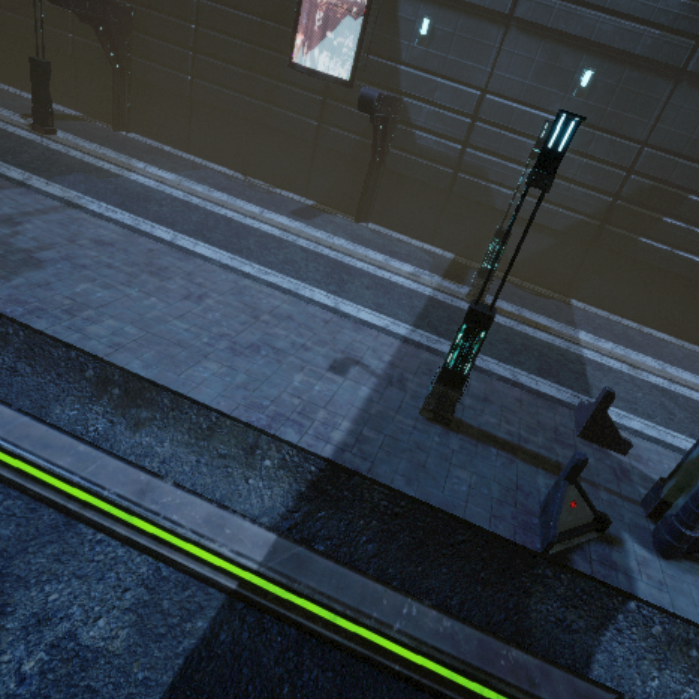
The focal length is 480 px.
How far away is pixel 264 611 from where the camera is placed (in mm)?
6459

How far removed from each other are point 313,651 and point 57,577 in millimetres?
3430

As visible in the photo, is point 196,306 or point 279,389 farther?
point 196,306

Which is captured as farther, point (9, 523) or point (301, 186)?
point (301, 186)

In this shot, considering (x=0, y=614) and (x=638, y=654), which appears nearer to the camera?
(x=0, y=614)

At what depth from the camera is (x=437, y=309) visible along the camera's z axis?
14553 millimetres

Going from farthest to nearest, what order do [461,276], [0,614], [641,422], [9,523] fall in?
1. [461,276]
2. [641,422]
3. [9,523]
4. [0,614]

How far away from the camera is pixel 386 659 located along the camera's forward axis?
611 centimetres

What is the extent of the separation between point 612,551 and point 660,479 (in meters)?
1.89

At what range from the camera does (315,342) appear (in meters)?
10.9

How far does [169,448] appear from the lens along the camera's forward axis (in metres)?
8.11

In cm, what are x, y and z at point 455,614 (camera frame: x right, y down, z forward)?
(145, 360, 632)

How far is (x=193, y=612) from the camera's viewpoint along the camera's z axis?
6275 mm

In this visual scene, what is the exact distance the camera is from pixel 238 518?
22.3ft

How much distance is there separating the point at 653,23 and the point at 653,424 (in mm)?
13073

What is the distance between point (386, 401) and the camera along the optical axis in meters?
9.59

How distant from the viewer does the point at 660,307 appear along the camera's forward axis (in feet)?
60.7

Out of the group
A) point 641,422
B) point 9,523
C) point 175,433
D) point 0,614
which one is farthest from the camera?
point 641,422

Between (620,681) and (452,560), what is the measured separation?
9.30 ft

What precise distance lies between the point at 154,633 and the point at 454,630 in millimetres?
3776

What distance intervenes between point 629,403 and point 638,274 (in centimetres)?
830

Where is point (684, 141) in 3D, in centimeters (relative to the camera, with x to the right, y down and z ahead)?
(1168, -721, 1624)

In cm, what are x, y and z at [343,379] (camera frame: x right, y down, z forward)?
(-10, 63, 988)
